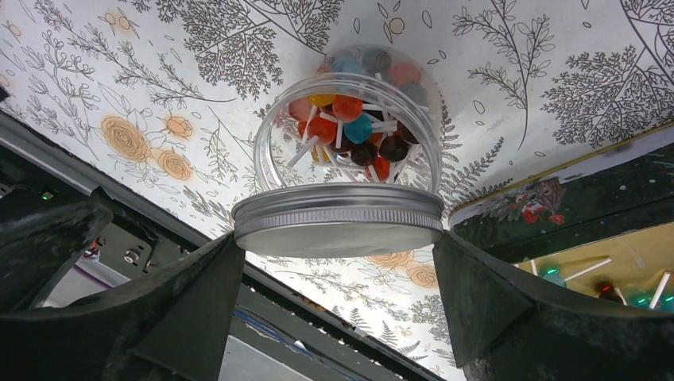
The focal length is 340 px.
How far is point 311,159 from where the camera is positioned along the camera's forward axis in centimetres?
22.8

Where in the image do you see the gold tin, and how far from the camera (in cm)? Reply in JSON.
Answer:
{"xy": [572, 274], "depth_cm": 22.3}

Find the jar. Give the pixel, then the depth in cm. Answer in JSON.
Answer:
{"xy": [350, 119], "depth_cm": 15.9}

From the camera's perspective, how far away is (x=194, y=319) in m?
0.098

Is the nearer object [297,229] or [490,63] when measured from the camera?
[297,229]

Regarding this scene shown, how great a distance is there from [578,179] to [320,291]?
0.228 metres

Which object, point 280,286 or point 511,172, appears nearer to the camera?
point 511,172

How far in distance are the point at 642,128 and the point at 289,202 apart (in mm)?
174

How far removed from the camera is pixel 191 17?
0.610 ft

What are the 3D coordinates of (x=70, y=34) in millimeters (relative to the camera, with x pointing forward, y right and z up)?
(213, -169, 100)

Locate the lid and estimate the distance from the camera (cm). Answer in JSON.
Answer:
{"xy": [337, 226], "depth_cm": 11.1}

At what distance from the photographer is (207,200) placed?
0.281 metres

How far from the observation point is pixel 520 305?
75mm

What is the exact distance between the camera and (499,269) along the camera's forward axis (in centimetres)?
9.5

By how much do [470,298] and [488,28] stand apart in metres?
0.121

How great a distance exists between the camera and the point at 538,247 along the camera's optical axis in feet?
0.527

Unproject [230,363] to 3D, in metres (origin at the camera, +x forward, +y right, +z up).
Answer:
(0.501, -0.162, -0.249)

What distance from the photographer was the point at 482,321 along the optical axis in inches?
3.76

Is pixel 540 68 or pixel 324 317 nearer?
pixel 540 68
